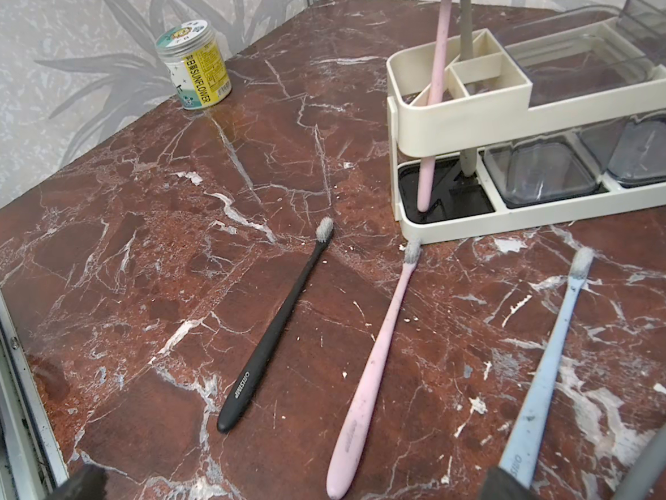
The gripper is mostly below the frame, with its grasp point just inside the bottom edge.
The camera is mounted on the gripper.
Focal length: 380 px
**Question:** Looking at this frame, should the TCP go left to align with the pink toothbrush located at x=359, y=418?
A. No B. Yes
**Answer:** A.

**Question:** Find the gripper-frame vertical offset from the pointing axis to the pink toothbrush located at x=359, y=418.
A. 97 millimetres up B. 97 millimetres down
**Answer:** B.

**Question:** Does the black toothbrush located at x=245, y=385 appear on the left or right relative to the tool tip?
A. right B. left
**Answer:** B.

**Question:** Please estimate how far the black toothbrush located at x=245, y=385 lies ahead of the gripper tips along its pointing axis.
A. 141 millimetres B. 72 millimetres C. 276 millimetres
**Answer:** A.

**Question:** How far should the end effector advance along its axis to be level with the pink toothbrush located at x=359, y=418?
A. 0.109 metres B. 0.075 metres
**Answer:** A.

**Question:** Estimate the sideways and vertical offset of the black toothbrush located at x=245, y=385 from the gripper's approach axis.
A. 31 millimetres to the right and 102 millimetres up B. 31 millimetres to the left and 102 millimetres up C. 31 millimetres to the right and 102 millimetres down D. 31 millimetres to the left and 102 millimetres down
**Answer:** D.

